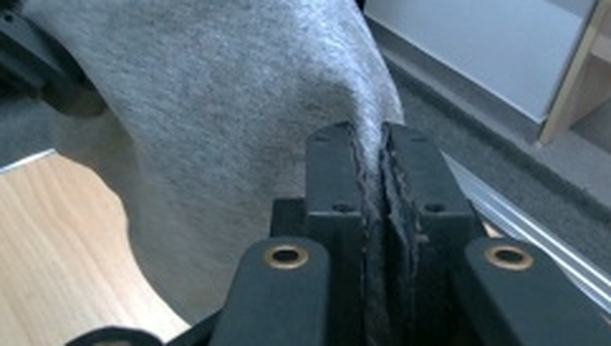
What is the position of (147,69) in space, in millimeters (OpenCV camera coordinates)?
(-36, -24, 125)

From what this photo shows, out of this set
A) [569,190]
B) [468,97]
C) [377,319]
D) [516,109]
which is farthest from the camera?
[468,97]

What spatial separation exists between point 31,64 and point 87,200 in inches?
17.03

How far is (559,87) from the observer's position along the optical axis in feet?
4.79

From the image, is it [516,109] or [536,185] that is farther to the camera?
[516,109]

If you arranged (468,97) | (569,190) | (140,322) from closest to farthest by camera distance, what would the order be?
(140,322), (569,190), (468,97)

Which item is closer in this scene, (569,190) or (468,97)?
(569,190)

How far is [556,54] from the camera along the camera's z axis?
141.0cm

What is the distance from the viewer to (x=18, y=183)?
58.3 cm

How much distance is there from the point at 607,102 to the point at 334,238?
1.95 metres

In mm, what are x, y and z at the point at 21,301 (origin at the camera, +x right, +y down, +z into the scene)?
(-245, 111, 487)

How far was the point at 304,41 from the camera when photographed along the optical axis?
10.4 centimetres

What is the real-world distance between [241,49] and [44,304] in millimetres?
455

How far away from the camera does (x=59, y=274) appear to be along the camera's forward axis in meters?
0.51

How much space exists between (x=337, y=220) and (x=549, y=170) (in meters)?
1.58

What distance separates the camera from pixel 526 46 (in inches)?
57.89

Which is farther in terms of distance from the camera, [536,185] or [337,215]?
[536,185]

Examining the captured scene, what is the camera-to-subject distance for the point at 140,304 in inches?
19.34

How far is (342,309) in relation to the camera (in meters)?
0.07

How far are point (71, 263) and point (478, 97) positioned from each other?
4.643ft

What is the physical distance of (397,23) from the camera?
182.1 centimetres

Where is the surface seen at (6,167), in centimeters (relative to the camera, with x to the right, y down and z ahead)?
(-34.0, -0.6, 63.2)
